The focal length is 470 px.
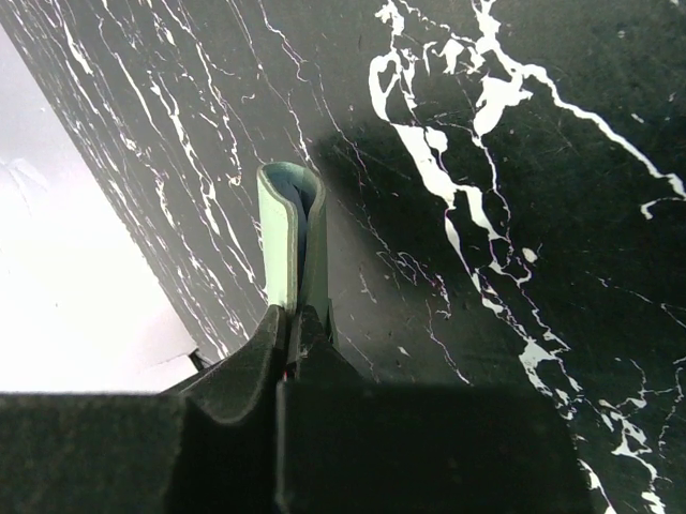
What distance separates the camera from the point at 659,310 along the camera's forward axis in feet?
0.38

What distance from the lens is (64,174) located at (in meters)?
0.61

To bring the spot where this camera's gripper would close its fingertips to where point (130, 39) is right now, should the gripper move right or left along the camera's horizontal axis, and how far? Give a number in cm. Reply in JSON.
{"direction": "left", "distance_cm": 11.2}

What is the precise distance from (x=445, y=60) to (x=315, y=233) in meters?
0.06

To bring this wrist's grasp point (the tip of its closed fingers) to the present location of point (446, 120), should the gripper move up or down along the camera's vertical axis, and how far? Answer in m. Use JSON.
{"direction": "up", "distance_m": 0.058}

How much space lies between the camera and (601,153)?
108 mm

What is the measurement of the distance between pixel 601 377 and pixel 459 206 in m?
0.07

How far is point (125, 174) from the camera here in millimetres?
461

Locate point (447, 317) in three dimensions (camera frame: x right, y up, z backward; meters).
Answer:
(0.040, -0.023, -0.182)

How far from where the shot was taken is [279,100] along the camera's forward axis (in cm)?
19.1

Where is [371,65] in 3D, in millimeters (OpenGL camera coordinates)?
(9, 59, -145)

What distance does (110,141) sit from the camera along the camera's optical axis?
43.7cm

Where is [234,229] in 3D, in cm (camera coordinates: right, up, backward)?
(-7.3, 1.8, -30.6)

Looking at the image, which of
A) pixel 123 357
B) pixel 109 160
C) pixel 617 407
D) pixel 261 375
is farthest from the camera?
pixel 123 357

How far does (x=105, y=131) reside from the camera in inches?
16.87

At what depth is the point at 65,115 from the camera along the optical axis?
533mm

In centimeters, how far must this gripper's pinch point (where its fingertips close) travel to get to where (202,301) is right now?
37.2

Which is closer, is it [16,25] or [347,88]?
[347,88]

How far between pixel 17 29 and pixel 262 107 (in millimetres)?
475

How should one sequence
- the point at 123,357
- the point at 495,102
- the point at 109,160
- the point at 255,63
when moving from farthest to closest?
the point at 123,357, the point at 109,160, the point at 255,63, the point at 495,102

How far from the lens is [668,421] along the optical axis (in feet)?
0.43

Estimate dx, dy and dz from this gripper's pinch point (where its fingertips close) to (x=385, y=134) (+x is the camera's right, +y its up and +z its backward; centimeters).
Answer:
(3.1, 6.0, -0.7)

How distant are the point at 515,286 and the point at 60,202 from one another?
639 mm

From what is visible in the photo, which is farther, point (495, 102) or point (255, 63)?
point (255, 63)

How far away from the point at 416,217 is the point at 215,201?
17.9 centimetres

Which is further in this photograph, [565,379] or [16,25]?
[16,25]

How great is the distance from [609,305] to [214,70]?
189 millimetres
